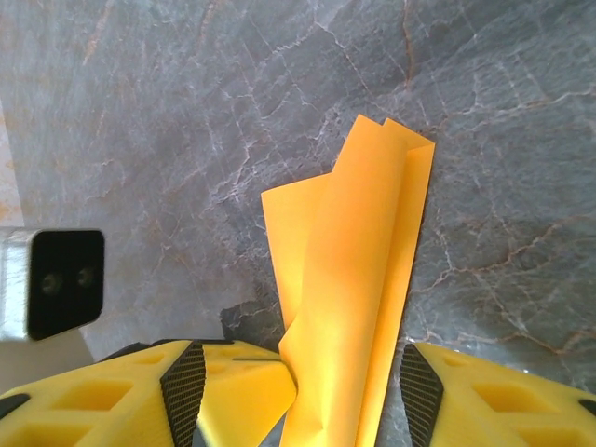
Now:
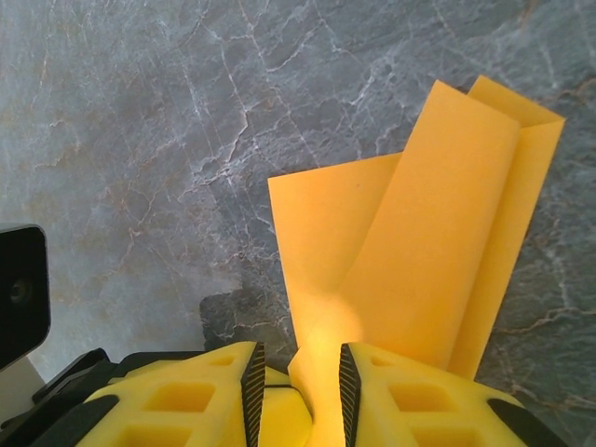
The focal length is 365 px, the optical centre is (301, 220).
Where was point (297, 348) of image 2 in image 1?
[285, 328]
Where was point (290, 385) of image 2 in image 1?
[279, 359]
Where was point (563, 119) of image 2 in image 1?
[434, 143]
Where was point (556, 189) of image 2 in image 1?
[435, 188]
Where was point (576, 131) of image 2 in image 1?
[441, 151]
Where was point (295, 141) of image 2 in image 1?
[281, 166]
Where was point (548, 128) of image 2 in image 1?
[426, 149]
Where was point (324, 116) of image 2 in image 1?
[298, 148]
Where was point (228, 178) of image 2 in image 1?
[236, 197]
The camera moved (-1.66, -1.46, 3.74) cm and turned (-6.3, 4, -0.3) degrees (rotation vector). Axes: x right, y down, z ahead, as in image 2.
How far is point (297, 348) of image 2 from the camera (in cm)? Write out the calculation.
Match in image 1: (285, 328)
Lens distortion: small
Corrected for the turn = (285, 328) rotated by (6.3, -4, 0.3) degrees = (260, 286)
Disparity in y = 286 − 348 = -62 px
Pixels from centre = 286 − 220 = 66 px
Depth = (focal length × move down − pixels from centre × move ahead) / disparity = (365 × (-1.46) − 66 × 3.74) / (-62) = (-532.9 − 246.84) / (-62) = -779.74 / (-62) = 12.6 cm
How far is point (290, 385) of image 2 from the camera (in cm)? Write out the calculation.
Match in image 1: (279, 359)
Lens distortion: small
Corrected for the turn = (279, 359) rotated by (6.3, -4, 0.3) degrees = (254, 315)
Disparity in y = 315 − 385 = -70 px
Pixels from centre = 315 − 220 = 95 px
Depth = (focal length × move down − pixels from centre × move ahead) / disparity = (365 × (-1.46) − 95 × 3.74) / (-70) = (-532.9 − 355.3) / (-70) = -888.2 / (-70) = 12.7 cm
